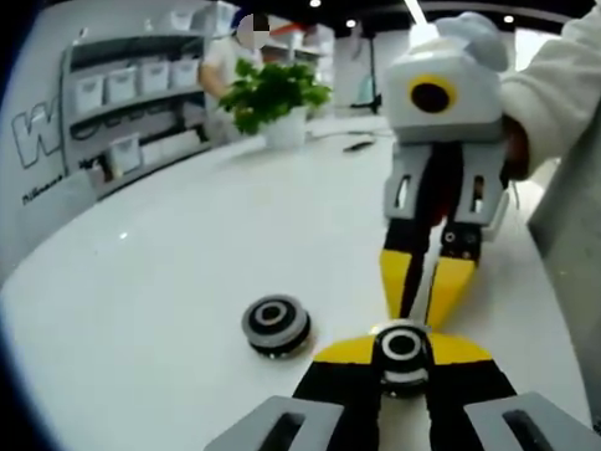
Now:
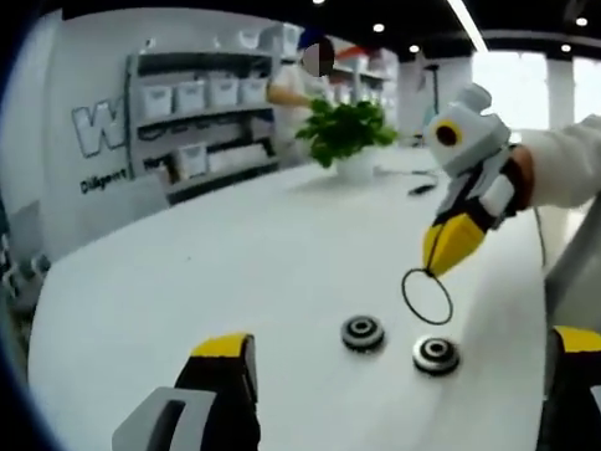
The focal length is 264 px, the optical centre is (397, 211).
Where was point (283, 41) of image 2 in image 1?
[217, 20]
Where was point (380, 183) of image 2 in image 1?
[313, 146]
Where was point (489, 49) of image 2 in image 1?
[429, 21]
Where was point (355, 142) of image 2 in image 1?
[283, 103]
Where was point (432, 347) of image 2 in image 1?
[394, 342]
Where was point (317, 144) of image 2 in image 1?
[242, 110]
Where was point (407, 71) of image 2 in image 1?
[343, 46]
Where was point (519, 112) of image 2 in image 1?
hidden
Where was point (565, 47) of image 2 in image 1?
[508, 18]
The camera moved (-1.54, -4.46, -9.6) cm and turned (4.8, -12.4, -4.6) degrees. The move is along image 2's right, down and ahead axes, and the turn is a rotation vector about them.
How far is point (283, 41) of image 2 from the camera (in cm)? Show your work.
Match in image 1: (217, 20)
Lens distortion: too large to triangulate
Depth ≈ 212.8 cm
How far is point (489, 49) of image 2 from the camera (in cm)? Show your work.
Match in image 1: (429, 21)
Lens distortion: too large to triangulate
Depth ≈ 425.1 cm
